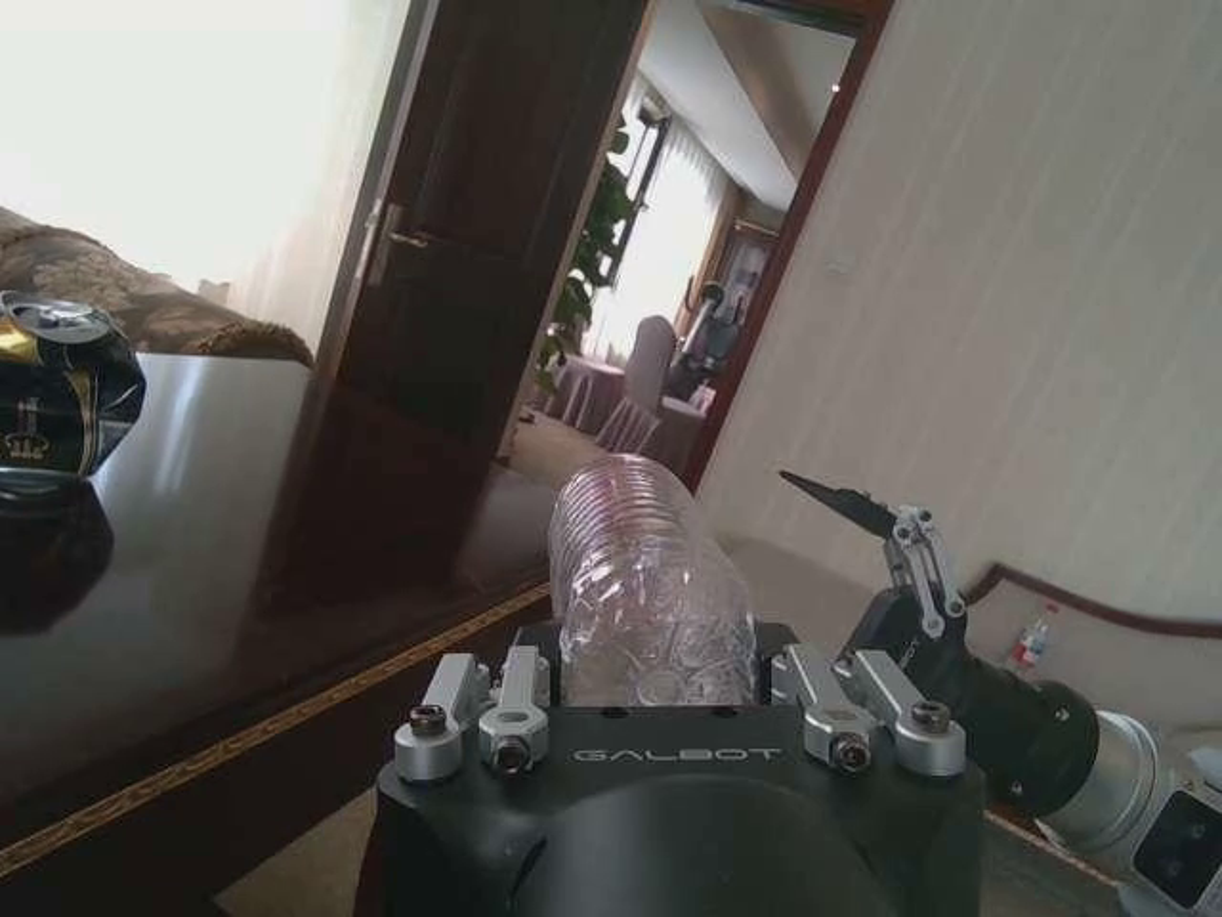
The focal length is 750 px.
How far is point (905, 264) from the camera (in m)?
2.312
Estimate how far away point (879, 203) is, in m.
2.329
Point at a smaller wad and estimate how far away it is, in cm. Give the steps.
Location: (69, 371)
Edges: (72, 304), (72, 480)
Apparent size = 480 - 304 = 176 px
Actual size ≈ 9.9 cm
Distance from the camera = focal length · actual size / apparent size = 750 · 9.9 / 176 = 42.2 cm
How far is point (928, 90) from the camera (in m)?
2.236
